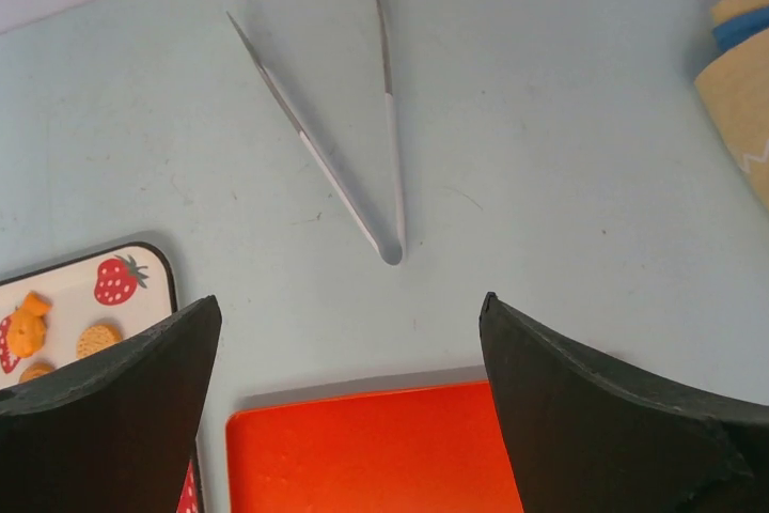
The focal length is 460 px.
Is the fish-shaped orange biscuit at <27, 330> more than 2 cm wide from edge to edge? Yes.
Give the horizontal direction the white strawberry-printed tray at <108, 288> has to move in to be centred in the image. right
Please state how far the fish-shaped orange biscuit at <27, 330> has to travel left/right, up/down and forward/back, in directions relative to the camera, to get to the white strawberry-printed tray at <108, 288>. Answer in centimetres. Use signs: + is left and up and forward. -8.1, 4.2, 0.0
